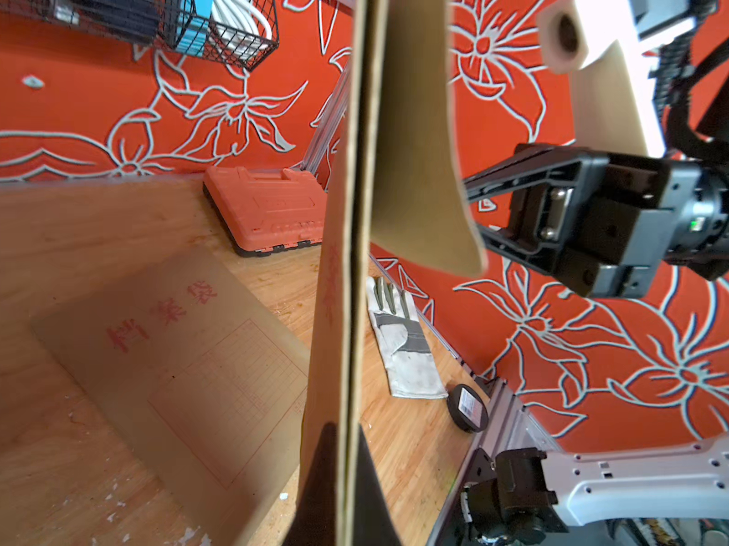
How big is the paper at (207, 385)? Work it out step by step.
Real size ≈ 33.3 cm
Edge pixels: (121, 281), (286, 481)
Apparent size = √((286 − 121)² + (481 − 281)²) = 259 px
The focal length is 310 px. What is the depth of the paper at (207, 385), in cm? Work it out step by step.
Distance = focal length × real size / apparent size = 310 × 33.3 / 259 = 39.9 cm
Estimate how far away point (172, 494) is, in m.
0.319
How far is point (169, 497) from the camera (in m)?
0.317
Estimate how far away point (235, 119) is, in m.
0.648
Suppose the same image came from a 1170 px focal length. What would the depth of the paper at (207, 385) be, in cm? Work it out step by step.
Distance = focal length × real size / apparent size = 1170 × 33.3 / 259 = 150.4 cm
